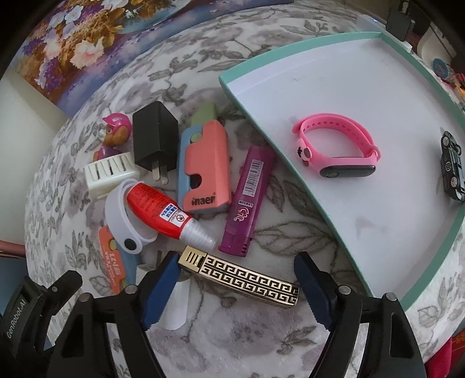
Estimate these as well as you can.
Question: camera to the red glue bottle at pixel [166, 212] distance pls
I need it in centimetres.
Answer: 11.9 centimetres.

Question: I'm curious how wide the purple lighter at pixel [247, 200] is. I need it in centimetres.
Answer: 2.0 centimetres.

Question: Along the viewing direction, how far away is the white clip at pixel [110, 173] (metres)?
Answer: 0.123 metres.

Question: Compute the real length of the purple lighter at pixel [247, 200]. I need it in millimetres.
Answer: 81 millimetres.

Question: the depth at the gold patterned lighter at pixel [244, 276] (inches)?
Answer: 4.1 inches.

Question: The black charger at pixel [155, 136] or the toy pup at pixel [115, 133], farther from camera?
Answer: The toy pup.

